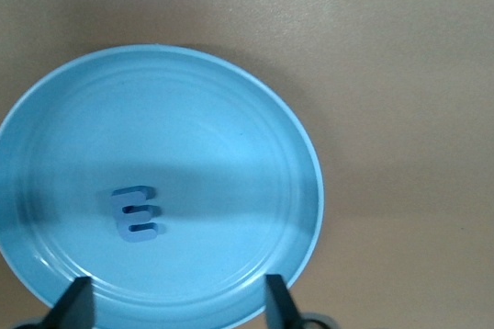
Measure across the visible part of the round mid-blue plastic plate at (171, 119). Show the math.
Physical size: about 19.2 cm
Edge pixels: (8, 115), (302, 269)
Apparent size = sqrt((302 - 8)^2 + (269 - 115)^2) = 332 px
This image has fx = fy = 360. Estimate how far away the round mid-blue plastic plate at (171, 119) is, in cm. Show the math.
Distance from the camera = focal length * physical size / apparent size = 360 * 19.2 / 332 = 20.8 cm
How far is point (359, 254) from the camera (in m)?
0.253
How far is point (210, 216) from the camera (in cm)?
23.2
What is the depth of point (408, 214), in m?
0.242
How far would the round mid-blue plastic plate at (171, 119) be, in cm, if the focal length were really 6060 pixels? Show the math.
Distance from the camera = focal length * physical size / apparent size = 6060 * 19.2 / 332 = 350.5 cm
